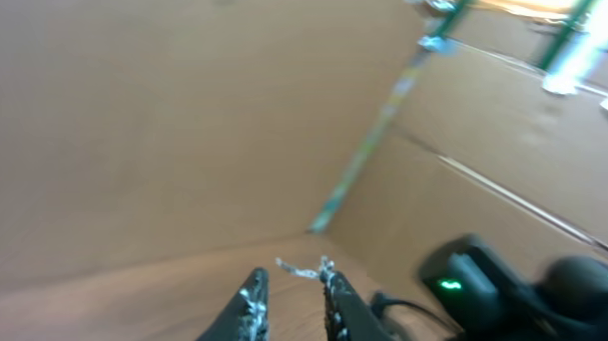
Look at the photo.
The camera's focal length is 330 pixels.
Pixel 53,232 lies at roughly 50 cm from the camera.
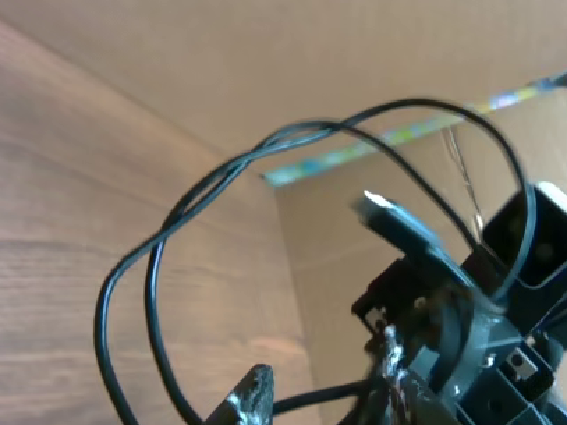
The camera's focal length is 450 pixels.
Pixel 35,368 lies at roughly 45 cm from the camera.
